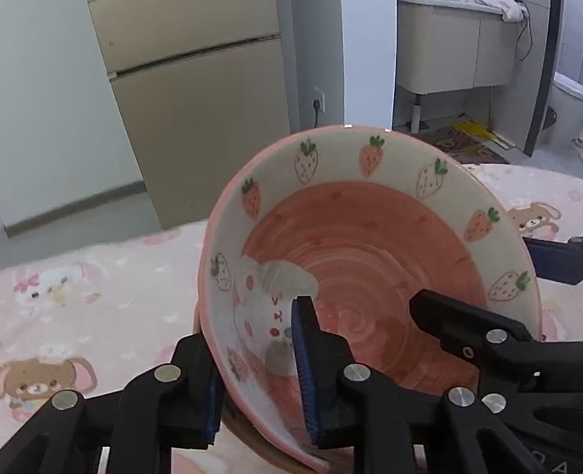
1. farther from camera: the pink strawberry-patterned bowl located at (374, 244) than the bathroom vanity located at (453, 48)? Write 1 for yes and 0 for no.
0
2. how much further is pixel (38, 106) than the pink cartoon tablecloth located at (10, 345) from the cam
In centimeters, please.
Close to 93.6 cm.
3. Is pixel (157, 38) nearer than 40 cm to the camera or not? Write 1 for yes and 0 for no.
0
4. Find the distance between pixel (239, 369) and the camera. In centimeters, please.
Looks like 8.6 cm.
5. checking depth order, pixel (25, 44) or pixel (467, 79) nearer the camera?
Pretty sure it's pixel (25, 44).
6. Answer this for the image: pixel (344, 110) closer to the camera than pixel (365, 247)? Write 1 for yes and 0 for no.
0
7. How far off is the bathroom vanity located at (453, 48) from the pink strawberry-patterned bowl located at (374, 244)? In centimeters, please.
Somewhere around 146.5 cm.
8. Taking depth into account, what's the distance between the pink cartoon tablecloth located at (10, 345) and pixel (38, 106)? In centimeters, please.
Approximately 144.4 cm.
